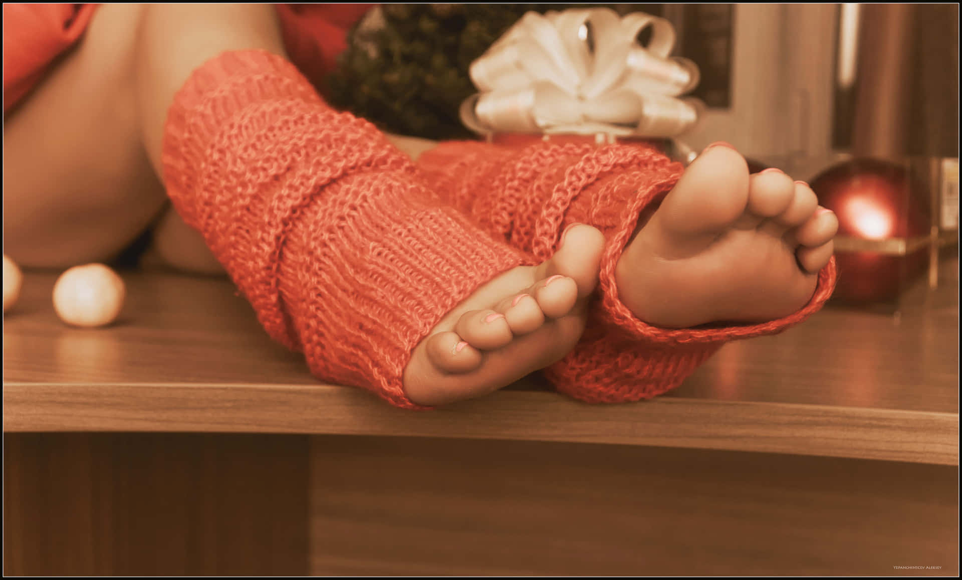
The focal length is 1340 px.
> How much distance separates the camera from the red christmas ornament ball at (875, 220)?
75.9 cm
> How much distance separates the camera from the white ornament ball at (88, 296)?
66.3 cm
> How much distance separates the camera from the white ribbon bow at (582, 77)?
71.8 cm
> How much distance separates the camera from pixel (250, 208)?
56.7 cm
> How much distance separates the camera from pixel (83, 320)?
66.5 cm
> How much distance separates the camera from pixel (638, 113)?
70.2 cm
